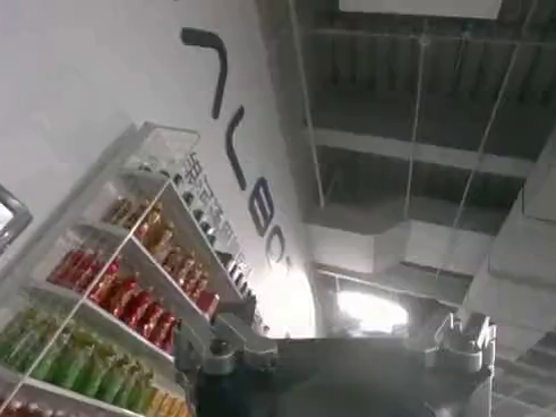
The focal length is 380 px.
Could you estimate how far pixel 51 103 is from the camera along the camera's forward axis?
162.9cm

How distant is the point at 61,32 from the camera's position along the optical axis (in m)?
1.594

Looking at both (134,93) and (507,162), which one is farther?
(507,162)

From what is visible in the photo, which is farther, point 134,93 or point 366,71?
point 366,71

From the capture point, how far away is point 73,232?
179.5 cm

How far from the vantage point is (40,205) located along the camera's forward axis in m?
1.692

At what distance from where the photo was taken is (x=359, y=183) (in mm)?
4720

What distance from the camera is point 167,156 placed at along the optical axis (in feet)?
7.135

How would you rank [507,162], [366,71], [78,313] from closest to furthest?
[78,313]
[507,162]
[366,71]

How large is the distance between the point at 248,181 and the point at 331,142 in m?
1.055

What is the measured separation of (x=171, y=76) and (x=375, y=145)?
2.042m

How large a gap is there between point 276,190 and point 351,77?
140.5 cm

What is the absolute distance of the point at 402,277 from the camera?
4.814m

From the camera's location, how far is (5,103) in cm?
147.6

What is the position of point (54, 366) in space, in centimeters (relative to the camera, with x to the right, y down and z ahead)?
(-92.3, 65.8, 162.9)

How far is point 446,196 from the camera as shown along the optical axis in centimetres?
399.3

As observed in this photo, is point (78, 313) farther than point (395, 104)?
No

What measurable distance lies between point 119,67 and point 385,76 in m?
2.598

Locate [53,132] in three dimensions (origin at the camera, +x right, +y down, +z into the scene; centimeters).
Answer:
(-93.6, -32.0, 166.6)

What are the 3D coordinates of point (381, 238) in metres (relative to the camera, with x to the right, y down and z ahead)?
(1.190, 0.345, 4.219)

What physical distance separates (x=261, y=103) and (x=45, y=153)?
6.054 ft

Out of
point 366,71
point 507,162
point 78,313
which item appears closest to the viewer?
point 78,313

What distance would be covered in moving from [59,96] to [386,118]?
276.7 cm
